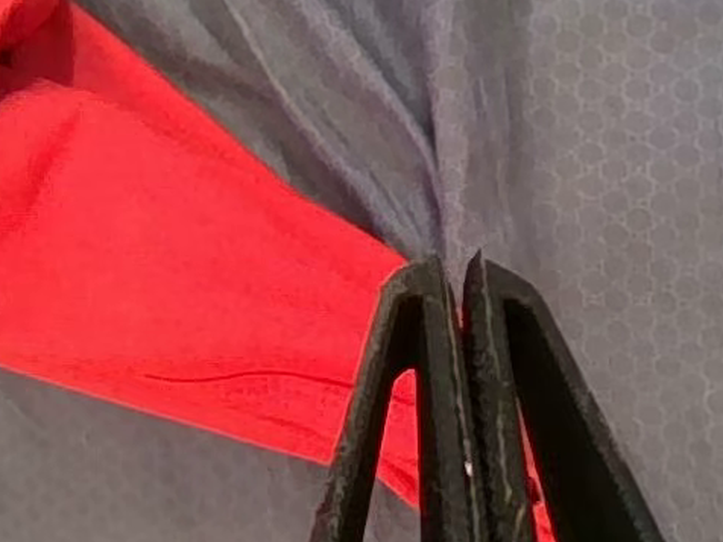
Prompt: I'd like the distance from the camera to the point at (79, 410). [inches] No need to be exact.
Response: 13

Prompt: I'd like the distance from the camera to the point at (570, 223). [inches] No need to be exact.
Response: 11

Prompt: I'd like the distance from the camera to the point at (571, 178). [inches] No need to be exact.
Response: 11

